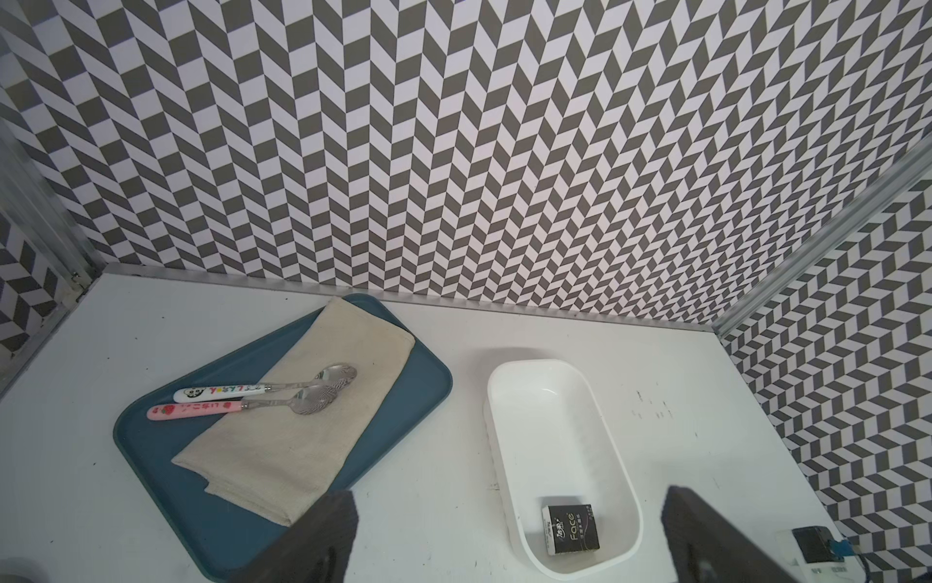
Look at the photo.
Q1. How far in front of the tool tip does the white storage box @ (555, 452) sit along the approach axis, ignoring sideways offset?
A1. Around 10.7 in forward.

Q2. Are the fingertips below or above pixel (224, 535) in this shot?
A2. In the shot, the fingertips are above pixel (224, 535).

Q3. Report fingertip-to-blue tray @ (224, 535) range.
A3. approx 15.0 in

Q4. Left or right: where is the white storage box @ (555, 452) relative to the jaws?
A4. That's right.

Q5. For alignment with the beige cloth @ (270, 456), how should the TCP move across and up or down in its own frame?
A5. The in-plane displacement from the gripper axis to the beige cloth @ (270, 456) amounts to 9.4 in left and 8.7 in down.

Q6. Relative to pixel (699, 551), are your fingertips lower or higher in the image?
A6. The fingertips are higher in the image.

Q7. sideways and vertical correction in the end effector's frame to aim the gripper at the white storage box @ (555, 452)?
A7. The in-plane displacement from the gripper axis to the white storage box @ (555, 452) amounts to 4.3 in right and 12.3 in down.

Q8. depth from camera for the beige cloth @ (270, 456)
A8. The camera is 14.4 in from the beige cloth @ (270, 456).

